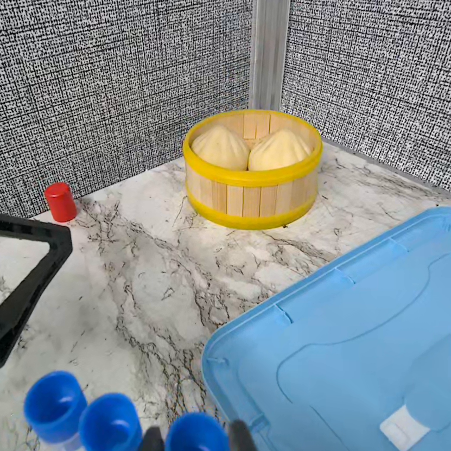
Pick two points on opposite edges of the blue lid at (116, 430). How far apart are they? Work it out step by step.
Physical span: about 1.5 cm
Opposite edges: (81, 441), (140, 423)
Span in the image = sqrt((140 - 81)^2 + (441 - 423)^2) = 62 px
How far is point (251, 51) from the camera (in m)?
0.621
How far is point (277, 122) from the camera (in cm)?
48.2
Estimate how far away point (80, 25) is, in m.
0.457
